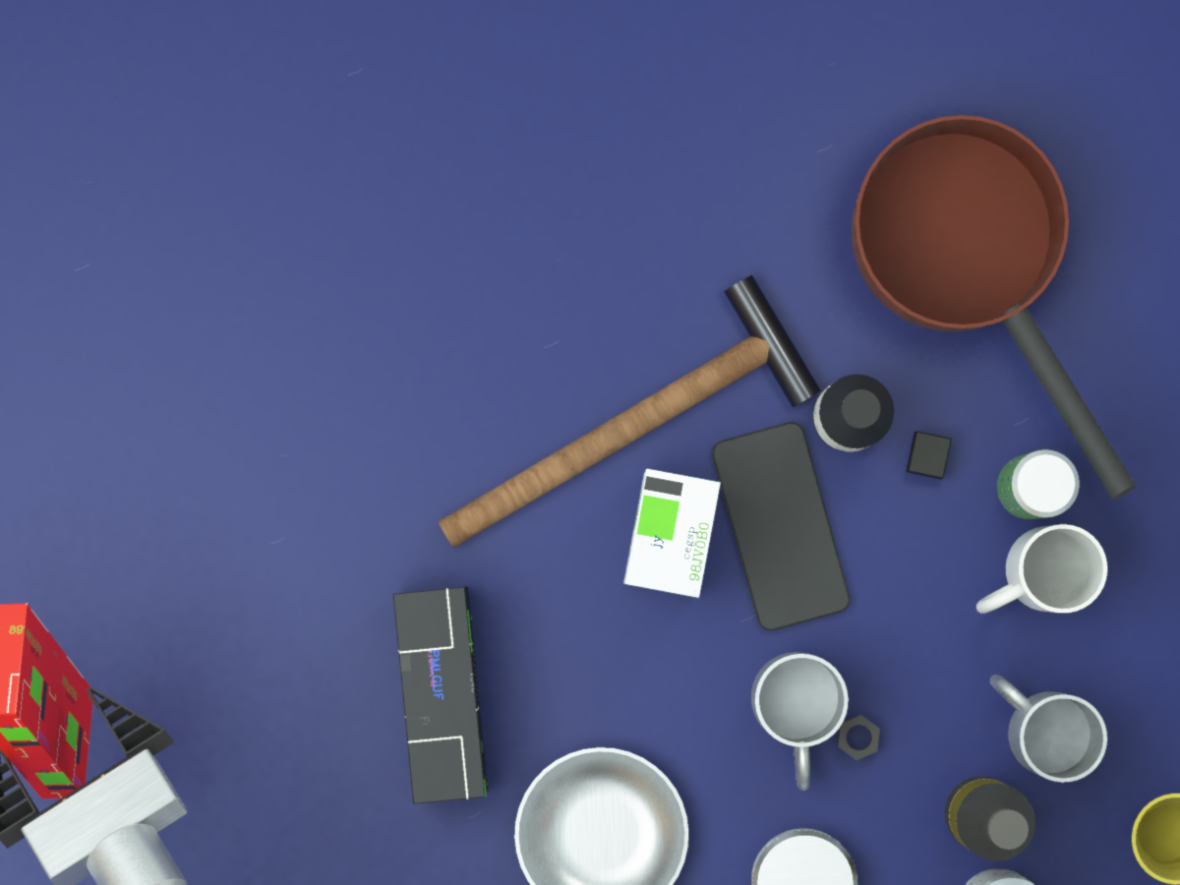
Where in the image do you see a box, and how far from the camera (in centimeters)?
[672,533], 338.4 centimeters

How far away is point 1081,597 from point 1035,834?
7.89 inches

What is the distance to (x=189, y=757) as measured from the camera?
353.5 centimetres

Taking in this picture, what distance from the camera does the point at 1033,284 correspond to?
3.536 m

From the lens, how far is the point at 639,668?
3.537 meters

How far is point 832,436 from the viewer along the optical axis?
134.94 inches

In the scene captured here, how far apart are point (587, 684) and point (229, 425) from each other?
14.21 inches

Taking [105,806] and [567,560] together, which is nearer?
[105,806]

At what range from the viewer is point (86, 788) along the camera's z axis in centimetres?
326.0

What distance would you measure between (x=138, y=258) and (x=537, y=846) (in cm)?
58.0

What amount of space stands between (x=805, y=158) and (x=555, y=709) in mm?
495

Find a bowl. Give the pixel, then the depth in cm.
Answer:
(601, 822), 352.9 cm

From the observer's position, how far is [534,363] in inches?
139.56

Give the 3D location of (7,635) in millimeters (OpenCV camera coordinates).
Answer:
(-436, 145, 3246)

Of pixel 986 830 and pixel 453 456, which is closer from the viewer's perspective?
pixel 986 830

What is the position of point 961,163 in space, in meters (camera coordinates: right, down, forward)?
(0.303, -0.228, 3.546)

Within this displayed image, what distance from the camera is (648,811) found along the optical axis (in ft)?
11.575

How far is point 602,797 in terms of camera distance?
353.0 centimetres
